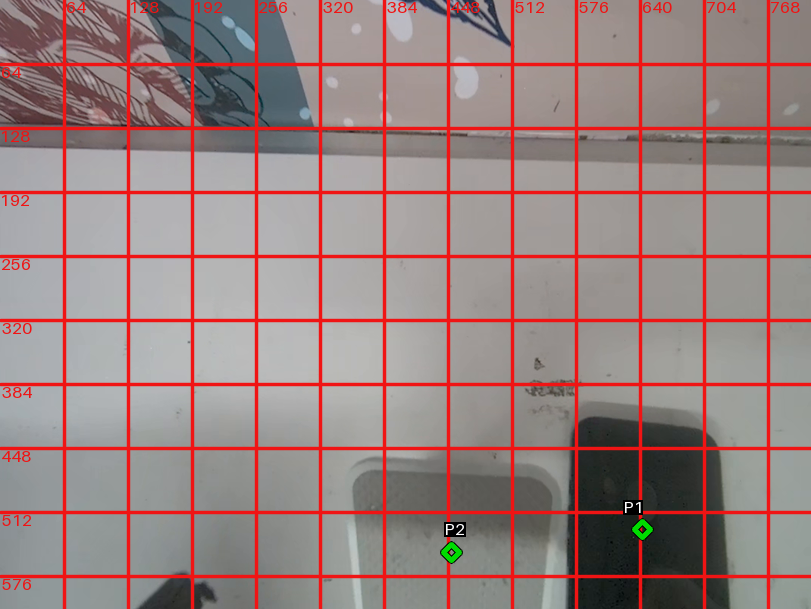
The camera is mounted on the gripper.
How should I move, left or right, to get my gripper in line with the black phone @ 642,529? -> Right.
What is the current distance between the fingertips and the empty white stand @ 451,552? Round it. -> 7 cm.
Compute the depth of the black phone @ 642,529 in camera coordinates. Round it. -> 24 cm.
